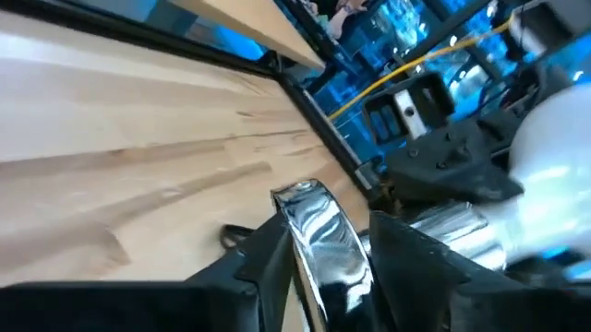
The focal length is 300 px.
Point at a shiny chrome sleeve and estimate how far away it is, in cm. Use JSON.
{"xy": [331, 258], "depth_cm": 9.2}
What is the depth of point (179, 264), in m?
0.223
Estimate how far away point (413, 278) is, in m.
0.070
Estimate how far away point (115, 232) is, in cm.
20.1
